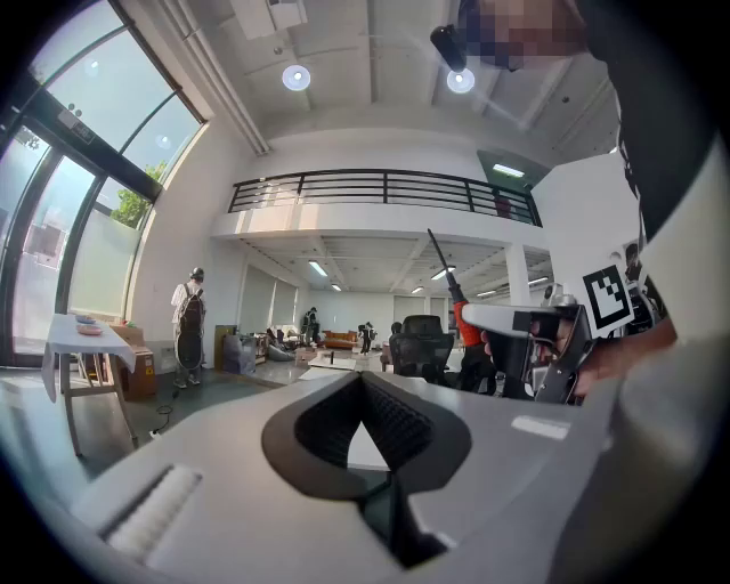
Operator: Give me the depth of the surface at (308, 335). Tell me briefly.
Robot: 6.56 m.
Operator: Tell me how far into the scene the surface at (368, 218) sits, measured from the camera. Tell me briefly.
Robot: Roughly 2.39 m from the viewpoint.
Operator: I want to know how far the surface at (319, 305) is from the surface at (418, 266). Tell me briefly.
Robot: Straight line: 4.17 m.
Operator: For the surface at (285, 282) and the surface at (319, 305), whose distance to the camera is larger? Tell me briefly.
Robot: Looks like the surface at (319, 305).
Operator: Find the distance between the surface at (266, 273) and the camera. Tell me briefly.
Robot: 4.64 m or so.
